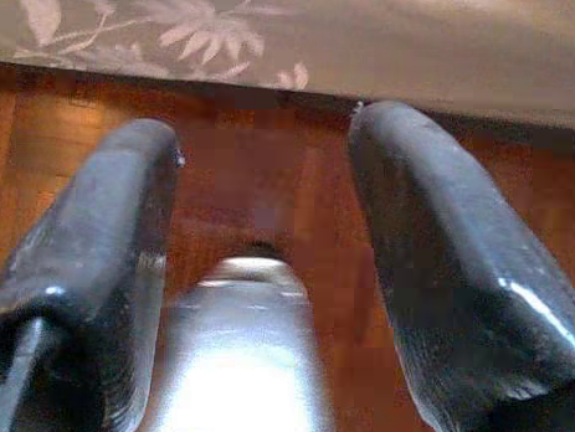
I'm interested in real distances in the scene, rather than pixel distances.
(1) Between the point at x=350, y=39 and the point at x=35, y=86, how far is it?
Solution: 49.7 cm
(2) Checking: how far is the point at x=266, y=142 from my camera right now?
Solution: 68.8 cm
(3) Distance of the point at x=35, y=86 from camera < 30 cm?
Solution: no
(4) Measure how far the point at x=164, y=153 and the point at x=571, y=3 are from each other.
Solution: 32.8 cm
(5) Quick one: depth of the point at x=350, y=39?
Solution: 37.7 cm
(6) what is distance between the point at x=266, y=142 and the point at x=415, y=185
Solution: 62.7 cm
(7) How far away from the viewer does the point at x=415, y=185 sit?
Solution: 7.1 cm
